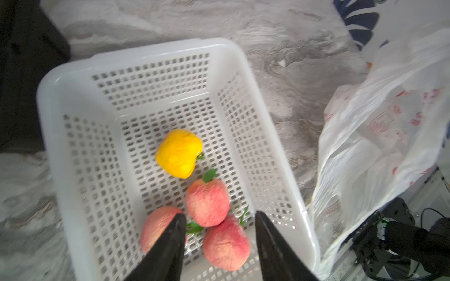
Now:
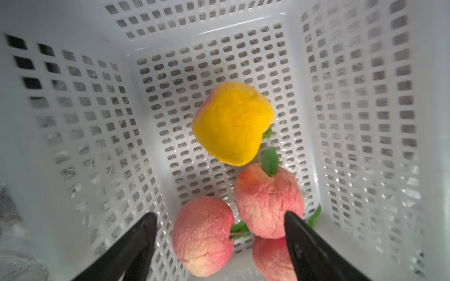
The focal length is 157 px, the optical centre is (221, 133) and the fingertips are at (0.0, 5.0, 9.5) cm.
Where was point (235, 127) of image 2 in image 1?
[177, 151]
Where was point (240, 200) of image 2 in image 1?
[187, 200]
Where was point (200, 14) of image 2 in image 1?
[160, 96]
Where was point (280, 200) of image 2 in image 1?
[209, 193]
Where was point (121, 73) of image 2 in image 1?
[111, 129]
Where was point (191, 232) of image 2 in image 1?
[153, 224]
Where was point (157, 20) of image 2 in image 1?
[135, 100]
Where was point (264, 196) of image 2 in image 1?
[200, 192]
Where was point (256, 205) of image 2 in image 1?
[195, 199]
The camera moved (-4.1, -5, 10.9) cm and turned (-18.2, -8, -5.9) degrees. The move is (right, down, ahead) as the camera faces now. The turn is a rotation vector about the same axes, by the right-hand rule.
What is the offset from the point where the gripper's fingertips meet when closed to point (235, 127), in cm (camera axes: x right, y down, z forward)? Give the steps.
Same point in image 1: (177, 151)
Lens distortion: small
Corrected for the turn = (177, 151) rotated by (18.2, 8, 5.9) degrees = (200, 97)
Parallax in x = 200 − 235 = -35 px
Pixels from centre = 200 − 221 = -21 px
Depth = (focal length × move right − pixels from centre × move ahead) ÷ parallax = (157 × (-4.1) − (-21) × 10.9) ÷ (-35) = (-643.7 − (-228.9)) ÷ (-35) = -414.8 ÷ (-35) = 11.9 cm
Right of the camera = (x − centre x) × depth ÷ focal length = (235 − 221) × 11.9 ÷ 157 = 1.1 cm
Down from the camera = (y − centre y) × depth ÷ focal length = (127 − 133) × 11.9 ÷ 157 = -0.5 cm
Offset = (right, down, depth) − fingertips = (1.1, -0.5, 11.9) − (0.0, 5.0, 9.5) = (1.1, -5.5, 2.4) cm
Between the fingers? no
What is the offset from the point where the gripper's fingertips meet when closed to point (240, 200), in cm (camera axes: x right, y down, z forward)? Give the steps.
Same point in image 1: (187, 200)
Lens distortion: small
Corrected for the turn = (187, 200) rotated by (18.2, 8, 5.9) degrees = (208, 143)
Parallax in y = 143 − 200 = -57 px
Pixels from centre = 143 − 133 = 10 px
Depth = (focal length × move down − pixels from centre × move ahead) ÷ parallax = (157 × (-5) − 10 × 10.9) ÷ (-57) = (-785 − 109) ÷ (-57) = -894 ÷ (-57) = 15.7 cm
Right of the camera ≈ 1.9 cm
Down from the camera ≈ 6.3 cm
Offset = (right, down, depth) − fingertips = (1.9, 6.3, 15.7) − (0.0, 5.0, 9.5) = (1.9, 1.3, 6.2) cm
Between the fingers? no
